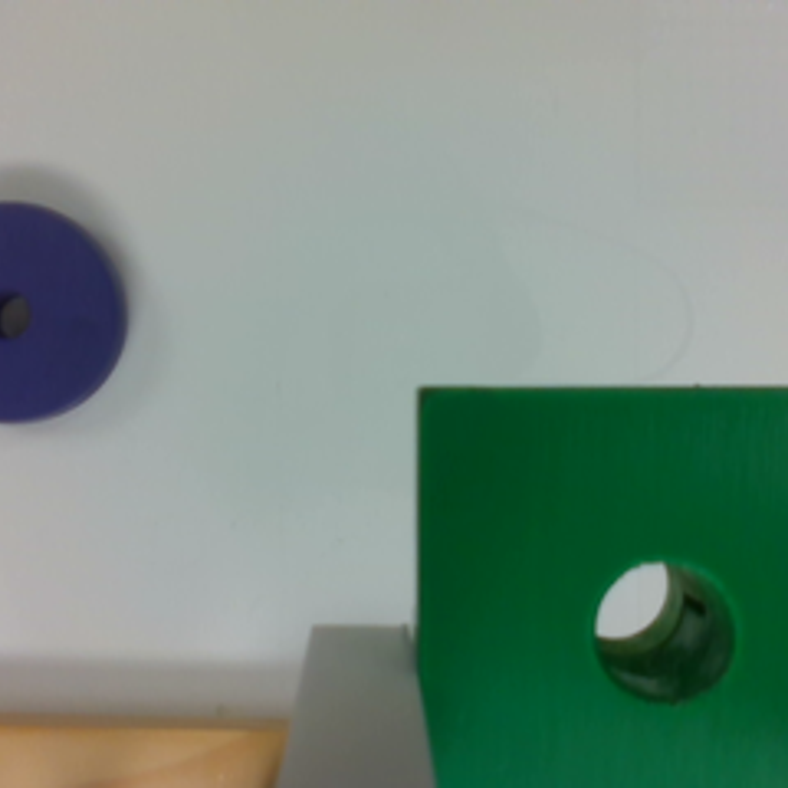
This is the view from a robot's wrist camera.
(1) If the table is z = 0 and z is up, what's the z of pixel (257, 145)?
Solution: approximately 0.0 centimetres
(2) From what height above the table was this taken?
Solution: approximately 37.1 centimetres
